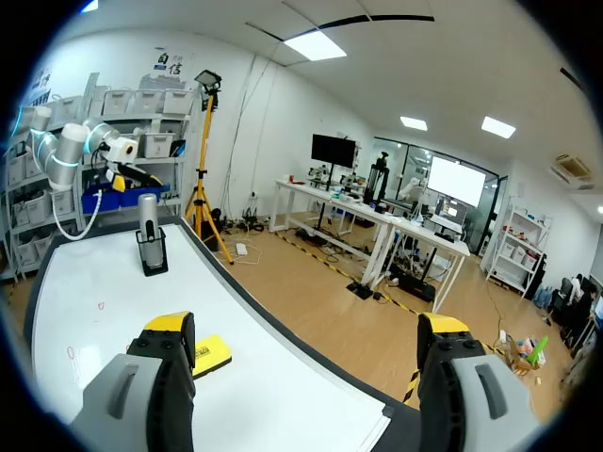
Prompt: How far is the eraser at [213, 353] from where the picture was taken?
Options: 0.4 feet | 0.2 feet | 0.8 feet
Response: 0.8 feet

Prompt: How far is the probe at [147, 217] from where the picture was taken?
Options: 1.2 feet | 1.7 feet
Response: 1.2 feet

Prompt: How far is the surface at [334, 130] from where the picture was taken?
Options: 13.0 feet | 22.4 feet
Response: 13.0 feet

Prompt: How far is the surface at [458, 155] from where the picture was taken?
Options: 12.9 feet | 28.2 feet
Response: 12.9 feet

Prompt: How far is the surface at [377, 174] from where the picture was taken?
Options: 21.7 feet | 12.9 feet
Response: 12.9 feet

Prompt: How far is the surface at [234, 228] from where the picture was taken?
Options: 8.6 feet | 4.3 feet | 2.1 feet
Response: 8.6 feet

